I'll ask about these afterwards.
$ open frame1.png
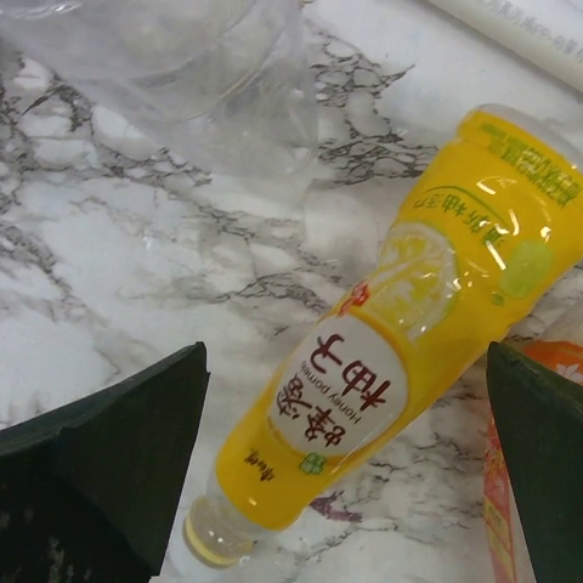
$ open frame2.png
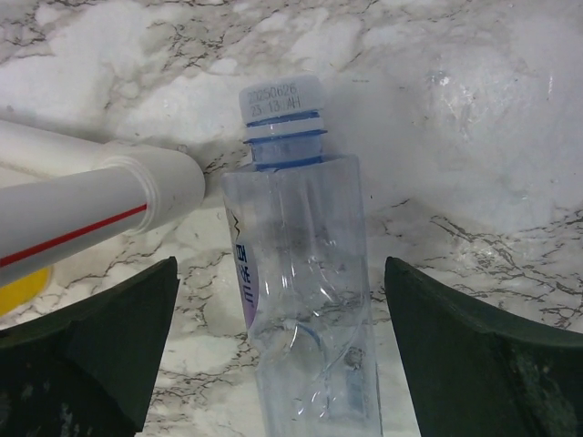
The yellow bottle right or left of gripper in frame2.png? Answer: left
